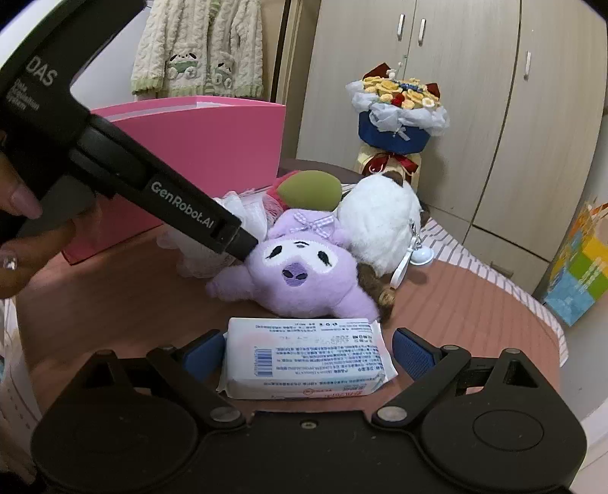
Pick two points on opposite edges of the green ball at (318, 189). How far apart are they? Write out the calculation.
Actual span ≈ 5.4 cm
Endpoints: (278, 186), (341, 192)
Span in the image = √((341 - 278)² + (192 - 186)²) = 63 px
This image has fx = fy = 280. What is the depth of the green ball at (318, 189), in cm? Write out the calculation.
Distance = focal length · actual span / span in the image = 280 · 5.4 / 63 = 24.0 cm
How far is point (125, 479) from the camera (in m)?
0.03
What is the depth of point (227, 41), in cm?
84.4
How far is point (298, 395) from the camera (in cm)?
13.1
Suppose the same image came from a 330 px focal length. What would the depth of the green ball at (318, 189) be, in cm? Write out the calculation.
Distance = focal length · actual span / span in the image = 330 · 5.4 / 63 = 28.3 cm
